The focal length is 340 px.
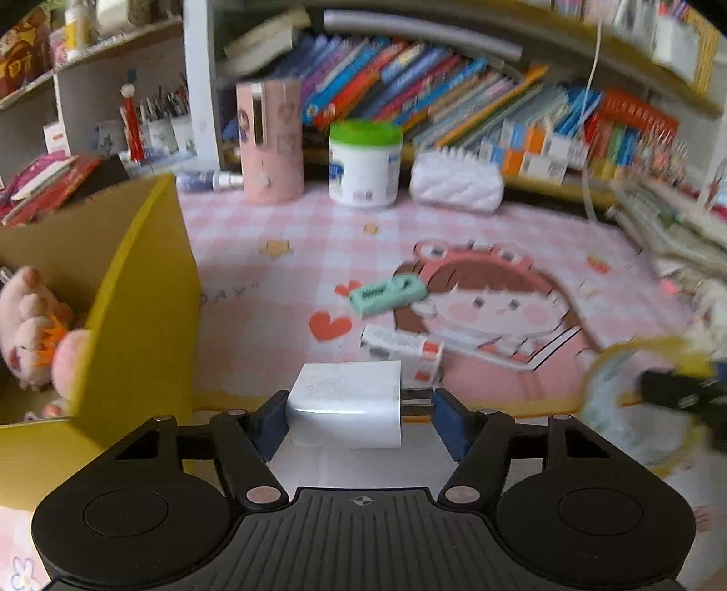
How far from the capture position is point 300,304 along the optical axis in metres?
0.282

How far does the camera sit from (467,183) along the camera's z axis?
1.295 feet

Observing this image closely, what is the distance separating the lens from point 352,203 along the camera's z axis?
400mm

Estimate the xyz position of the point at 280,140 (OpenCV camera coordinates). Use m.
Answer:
(-0.103, -0.210, 0.362)

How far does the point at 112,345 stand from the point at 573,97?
687mm

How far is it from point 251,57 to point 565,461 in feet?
1.841

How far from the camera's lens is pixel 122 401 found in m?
0.107

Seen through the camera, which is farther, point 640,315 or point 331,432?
point 640,315

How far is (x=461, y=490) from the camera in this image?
0.061 m

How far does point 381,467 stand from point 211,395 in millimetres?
123

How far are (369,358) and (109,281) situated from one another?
0.178 metres

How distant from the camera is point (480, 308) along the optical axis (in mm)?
292

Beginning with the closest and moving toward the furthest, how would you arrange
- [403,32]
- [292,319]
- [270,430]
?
[270,430]
[292,319]
[403,32]

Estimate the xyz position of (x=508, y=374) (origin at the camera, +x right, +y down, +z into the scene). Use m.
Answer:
(0.109, 0.046, 0.239)

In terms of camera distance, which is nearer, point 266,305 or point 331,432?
point 331,432

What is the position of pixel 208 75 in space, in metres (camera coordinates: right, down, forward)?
(-0.223, -0.339, 0.356)

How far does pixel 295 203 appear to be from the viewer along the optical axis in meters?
0.419

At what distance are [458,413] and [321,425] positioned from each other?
0.054 metres

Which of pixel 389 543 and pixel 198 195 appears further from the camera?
pixel 198 195

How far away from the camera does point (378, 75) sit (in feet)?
1.412

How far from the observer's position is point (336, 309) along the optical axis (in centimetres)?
28.1

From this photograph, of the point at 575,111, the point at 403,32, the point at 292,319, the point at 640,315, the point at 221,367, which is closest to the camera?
the point at 221,367

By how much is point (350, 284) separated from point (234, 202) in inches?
9.27
